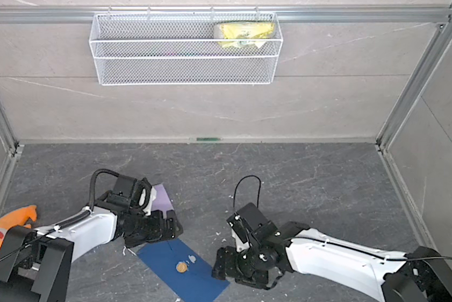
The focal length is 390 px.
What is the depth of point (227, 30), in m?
0.86
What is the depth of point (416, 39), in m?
1.00
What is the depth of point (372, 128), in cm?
124.5
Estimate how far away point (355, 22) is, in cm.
97.6
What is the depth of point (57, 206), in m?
1.08
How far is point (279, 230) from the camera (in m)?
0.69
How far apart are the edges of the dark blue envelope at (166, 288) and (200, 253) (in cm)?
12.1
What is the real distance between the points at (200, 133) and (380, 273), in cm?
82.5
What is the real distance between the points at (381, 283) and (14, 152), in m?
1.10
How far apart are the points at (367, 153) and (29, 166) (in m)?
1.03
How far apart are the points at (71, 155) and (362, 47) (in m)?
0.87
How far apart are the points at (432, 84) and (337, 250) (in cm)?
75.9
